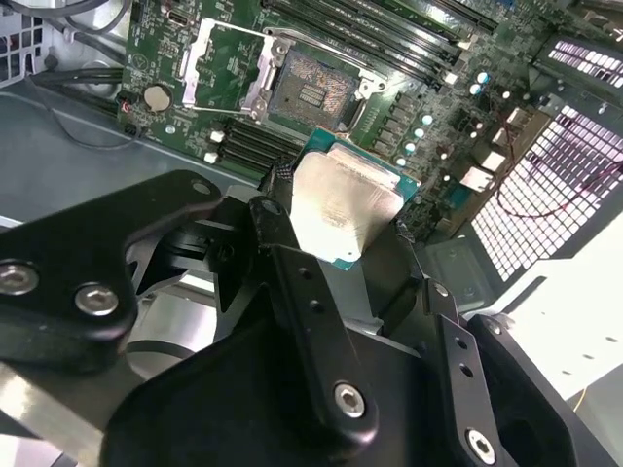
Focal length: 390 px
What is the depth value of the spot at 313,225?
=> about 146mm
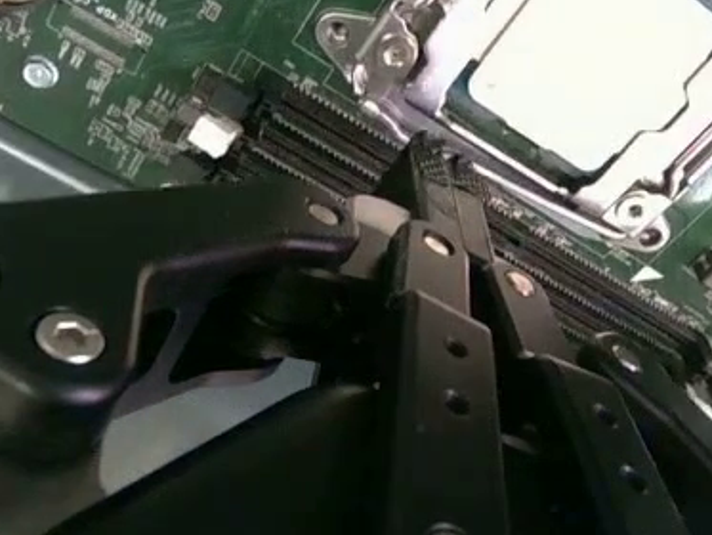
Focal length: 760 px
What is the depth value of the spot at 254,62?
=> about 170mm
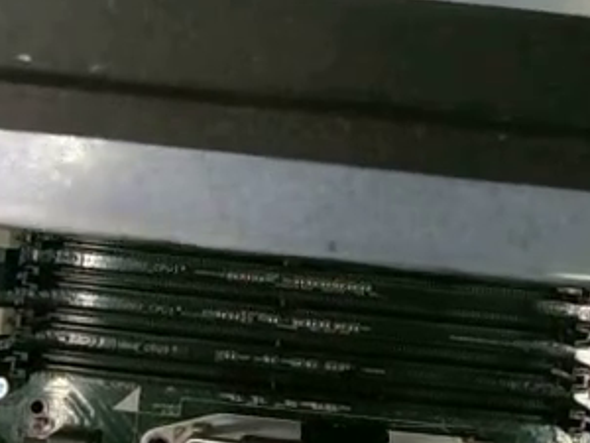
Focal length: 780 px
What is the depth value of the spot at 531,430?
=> about 202mm
